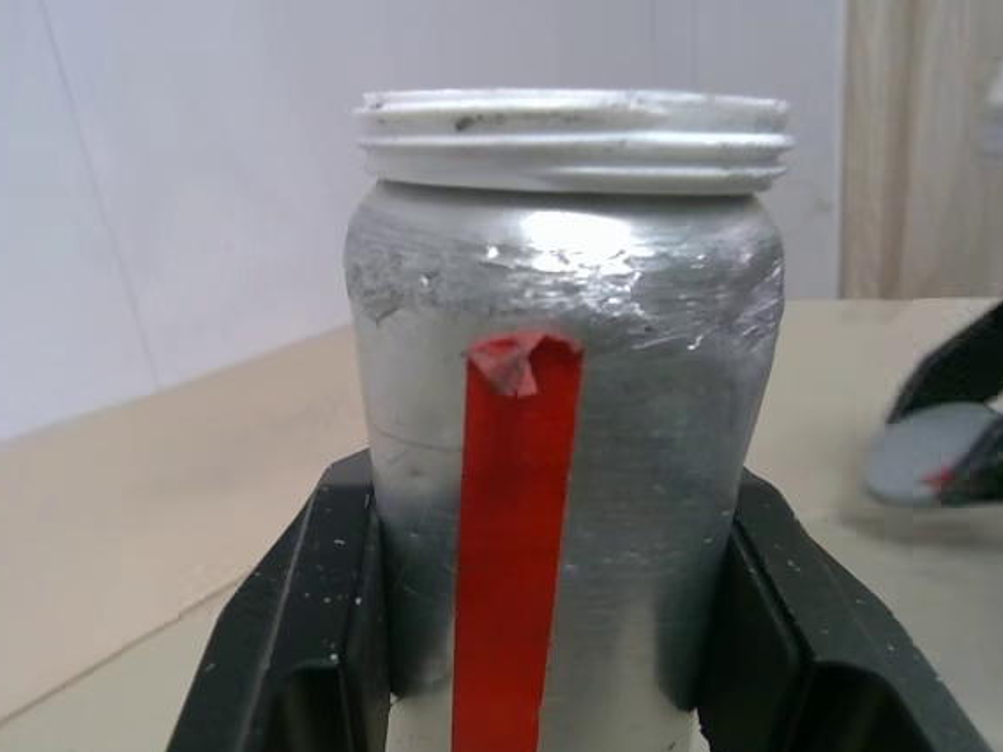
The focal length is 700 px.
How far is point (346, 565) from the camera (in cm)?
6.6
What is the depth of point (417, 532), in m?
0.07
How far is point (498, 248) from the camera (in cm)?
5.8
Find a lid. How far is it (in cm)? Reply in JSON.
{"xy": [525, 140], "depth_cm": 5.6}
